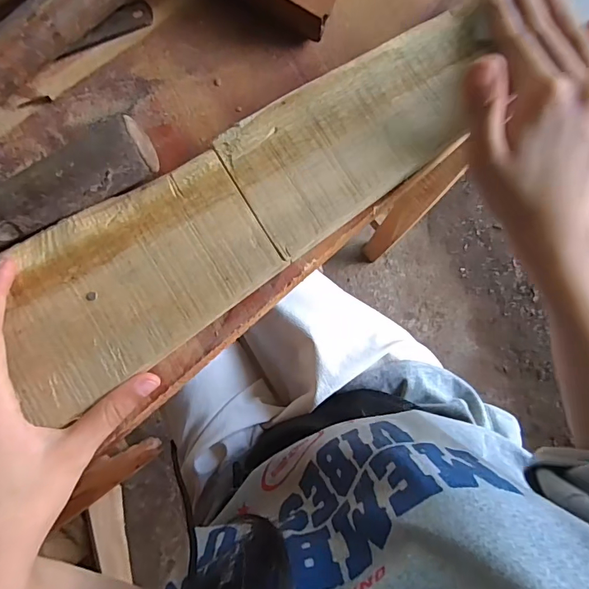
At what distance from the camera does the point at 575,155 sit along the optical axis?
237 millimetres

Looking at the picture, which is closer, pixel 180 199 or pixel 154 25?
pixel 180 199

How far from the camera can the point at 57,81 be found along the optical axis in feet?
0.936

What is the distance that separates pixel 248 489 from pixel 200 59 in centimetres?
35.3

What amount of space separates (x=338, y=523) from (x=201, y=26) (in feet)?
1.138

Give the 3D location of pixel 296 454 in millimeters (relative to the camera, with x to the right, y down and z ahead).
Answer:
(2, 140, 393)

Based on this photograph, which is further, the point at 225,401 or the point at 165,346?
the point at 225,401

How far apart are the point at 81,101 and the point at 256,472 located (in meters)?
0.329

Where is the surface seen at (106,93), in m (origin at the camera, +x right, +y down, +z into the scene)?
(-0.121, -0.129, 0.284)

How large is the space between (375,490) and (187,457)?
0.269 metres

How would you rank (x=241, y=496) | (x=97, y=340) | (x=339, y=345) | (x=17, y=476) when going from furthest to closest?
(x=339, y=345), (x=241, y=496), (x=97, y=340), (x=17, y=476)

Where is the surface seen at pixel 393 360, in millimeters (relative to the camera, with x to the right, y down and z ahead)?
(110, 73, 494)

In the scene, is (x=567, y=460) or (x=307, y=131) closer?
(x=307, y=131)

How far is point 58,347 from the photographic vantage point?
0.796 feet

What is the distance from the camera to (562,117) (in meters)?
0.228

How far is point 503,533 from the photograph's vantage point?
216 mm

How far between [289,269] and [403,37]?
0.504 feet

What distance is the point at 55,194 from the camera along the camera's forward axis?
0.799 ft

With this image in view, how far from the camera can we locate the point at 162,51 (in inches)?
11.35

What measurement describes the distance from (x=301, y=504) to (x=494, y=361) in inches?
36.75

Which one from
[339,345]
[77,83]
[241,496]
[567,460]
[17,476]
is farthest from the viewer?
[339,345]

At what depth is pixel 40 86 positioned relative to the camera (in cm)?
28.5

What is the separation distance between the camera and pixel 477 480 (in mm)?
259
